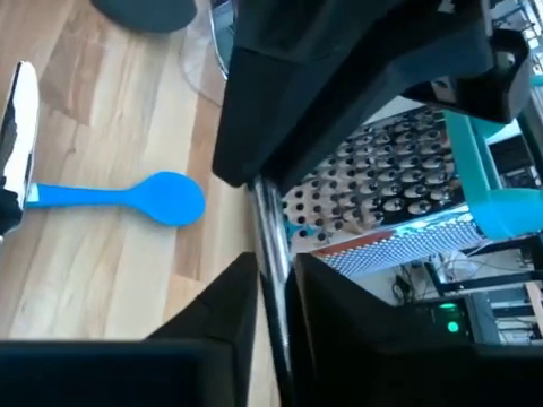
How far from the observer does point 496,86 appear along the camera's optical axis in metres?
0.142

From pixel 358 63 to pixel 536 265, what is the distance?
3.425 metres

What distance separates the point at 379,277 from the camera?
8.982ft

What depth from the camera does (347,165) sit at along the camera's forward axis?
13.08 inches

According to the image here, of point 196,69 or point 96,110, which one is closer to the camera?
point 96,110

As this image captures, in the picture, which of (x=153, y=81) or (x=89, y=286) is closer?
(x=89, y=286)

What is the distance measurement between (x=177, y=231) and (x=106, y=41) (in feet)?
0.550

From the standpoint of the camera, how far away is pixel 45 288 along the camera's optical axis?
20.6 cm

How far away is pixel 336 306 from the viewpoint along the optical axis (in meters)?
0.071

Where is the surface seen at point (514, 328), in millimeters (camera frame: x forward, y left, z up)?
(2642, -1658, -859)

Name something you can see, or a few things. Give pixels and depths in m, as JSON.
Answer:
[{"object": "blue spoon", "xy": [51, 196], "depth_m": 0.213}]

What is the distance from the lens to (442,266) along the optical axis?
3.382 metres

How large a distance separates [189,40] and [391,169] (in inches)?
9.61

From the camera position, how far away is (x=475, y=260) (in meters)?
3.330

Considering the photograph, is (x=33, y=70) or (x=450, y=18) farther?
(x=33, y=70)

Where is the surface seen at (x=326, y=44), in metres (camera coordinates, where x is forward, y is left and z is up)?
(0.089, -0.013, 0.038)

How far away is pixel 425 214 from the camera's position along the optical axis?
28.3 centimetres

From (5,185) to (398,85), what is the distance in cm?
20.2
